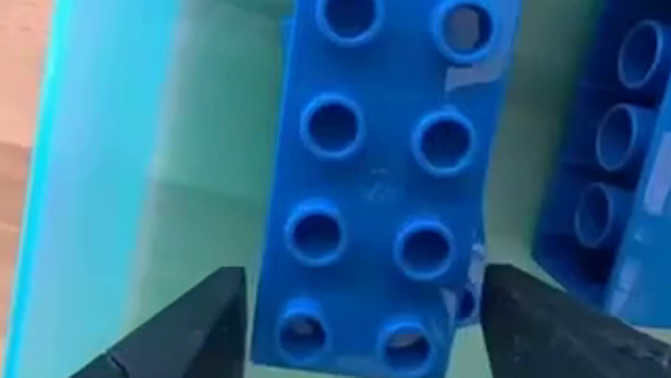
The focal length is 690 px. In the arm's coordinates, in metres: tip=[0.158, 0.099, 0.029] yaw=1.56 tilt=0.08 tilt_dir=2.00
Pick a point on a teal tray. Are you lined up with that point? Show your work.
Teal tray: at (122, 129)
Where the gripper would land: (383, 305)
Gap right in the picture ≈ -0.047 m
Gap up in the picture ≈ 0.019 m
Picture right, in the arm's axes = (cos(yaw), sin(yaw)) = (cos(1.56), sin(1.56)) = (0.011, 1.000)
Picture up, in the arm's axes = (-sin(yaw), cos(yaw)) = (-1.000, 0.011)
Move = gap right * picture right + gap up * picture up = -0.047 * (0.011, 1.000) + 0.019 * (-1.000, 0.011) = (-0.020, -0.047) m
Target = tip + move = (0.158, 0.099) + (-0.020, -0.047) = (0.138, 0.052) m
Length of the move = sqrt((-0.020)^2 + (-0.047)^2) = 0.051 m
Lined up (within 0.02 m)? 0.051 >= 0.02, so no
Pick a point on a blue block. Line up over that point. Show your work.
Blue block: at (372, 148)
Where the gripper would land: (383, 305)
Gap right in the picture ≈ -0.003 m
Gap up in the picture ≈ 0.027 m
Picture right, in the arm's axes = (cos(yaw), sin(yaw)) = (cos(1.56), sin(1.56)) = (0.011, 1.000)
Picture up, in the arm's axes = (-sin(yaw), cos(yaw)) = (-1.000, 0.011)
Move = gap right * picture right + gap up * picture up = -0.003 * (0.011, 1.000) + 0.027 * (-1.000, 0.011) = (-0.027, -0.003) m
Target = tip + move = (0.158, 0.099) + (-0.027, -0.003) = (0.131, 0.096) m
Length of the move = sqrt((-0.027)^2 + (-0.003)^2) = 0.027 m
Lined up already (within 0.02 m)? 0.027 >= 0.02, so no
